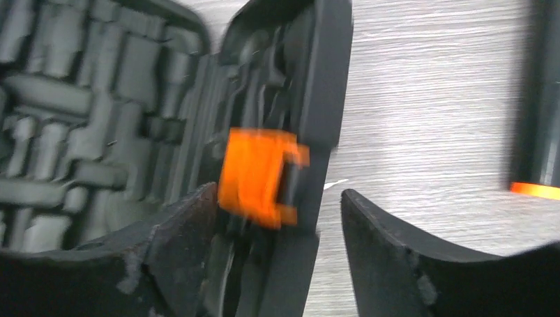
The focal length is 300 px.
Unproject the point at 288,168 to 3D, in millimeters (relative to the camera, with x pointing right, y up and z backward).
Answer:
(4, -5, -142)

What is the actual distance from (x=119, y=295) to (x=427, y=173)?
26.8 cm

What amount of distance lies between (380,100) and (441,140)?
66mm

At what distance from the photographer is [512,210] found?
10.46 inches

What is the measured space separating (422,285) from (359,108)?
22.9 cm

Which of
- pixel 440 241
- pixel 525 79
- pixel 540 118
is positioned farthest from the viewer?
pixel 525 79

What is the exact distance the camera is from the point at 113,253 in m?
0.07

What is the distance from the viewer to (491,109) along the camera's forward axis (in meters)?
0.27

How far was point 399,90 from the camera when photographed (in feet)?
0.91

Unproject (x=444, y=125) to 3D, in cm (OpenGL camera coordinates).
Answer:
(15.1, 3.0, -27.4)

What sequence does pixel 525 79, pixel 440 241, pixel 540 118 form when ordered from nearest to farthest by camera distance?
pixel 440 241 → pixel 540 118 → pixel 525 79

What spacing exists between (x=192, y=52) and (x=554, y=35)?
11.95 inches

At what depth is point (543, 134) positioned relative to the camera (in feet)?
0.80

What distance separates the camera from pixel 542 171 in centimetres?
24.0

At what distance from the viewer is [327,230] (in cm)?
27.6

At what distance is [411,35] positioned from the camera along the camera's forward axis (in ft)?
0.92

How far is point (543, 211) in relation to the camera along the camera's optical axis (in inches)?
10.39

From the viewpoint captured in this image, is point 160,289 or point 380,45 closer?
point 160,289

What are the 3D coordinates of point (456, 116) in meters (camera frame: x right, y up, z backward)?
(0.162, 0.039, -0.274)

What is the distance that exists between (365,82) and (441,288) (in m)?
0.25

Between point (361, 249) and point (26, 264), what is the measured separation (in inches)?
4.05

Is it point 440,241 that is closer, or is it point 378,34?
point 440,241
